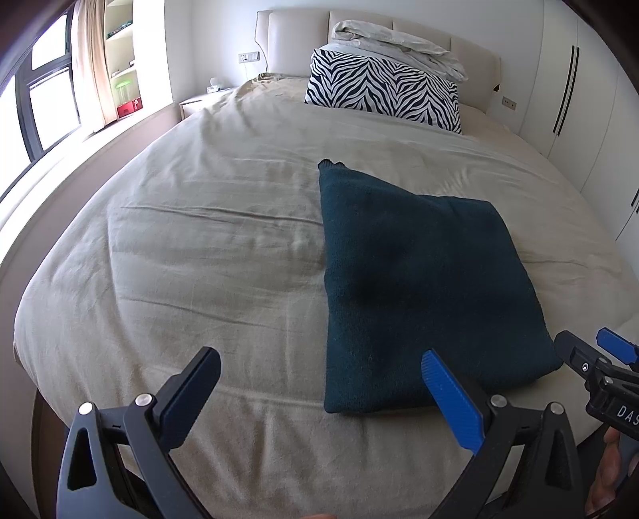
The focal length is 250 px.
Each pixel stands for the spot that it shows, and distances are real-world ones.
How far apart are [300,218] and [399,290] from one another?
0.504 feet

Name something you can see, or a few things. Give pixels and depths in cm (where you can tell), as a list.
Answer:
- dark teal knitted garment (419, 280): 19.8 cm
- zebra-print pillow (383, 92): 65.6 cm
- beige bed cover (200, 240): 25.2 cm
- rumpled white duvet (399, 44)

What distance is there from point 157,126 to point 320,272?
182.3cm

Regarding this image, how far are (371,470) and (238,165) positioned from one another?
1.404 feet

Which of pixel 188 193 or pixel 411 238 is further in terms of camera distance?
pixel 188 193

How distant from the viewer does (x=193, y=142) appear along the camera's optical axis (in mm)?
441

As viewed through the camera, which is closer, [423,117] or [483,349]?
[483,349]

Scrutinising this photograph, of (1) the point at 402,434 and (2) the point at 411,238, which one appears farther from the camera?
(2) the point at 411,238

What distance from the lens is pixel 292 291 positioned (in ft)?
0.737

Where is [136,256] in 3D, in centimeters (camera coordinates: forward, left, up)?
(23.3, 21.9, 2.3)

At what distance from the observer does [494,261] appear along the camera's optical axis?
0.217 meters

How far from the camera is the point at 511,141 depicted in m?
0.794

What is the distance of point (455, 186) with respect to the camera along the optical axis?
391mm

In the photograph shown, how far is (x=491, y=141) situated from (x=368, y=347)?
1008 millimetres

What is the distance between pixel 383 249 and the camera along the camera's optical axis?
0.692 feet

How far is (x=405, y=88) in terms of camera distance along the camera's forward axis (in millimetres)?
645

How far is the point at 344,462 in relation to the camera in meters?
0.134

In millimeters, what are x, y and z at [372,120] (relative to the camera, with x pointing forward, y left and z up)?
(609, -154, 462)
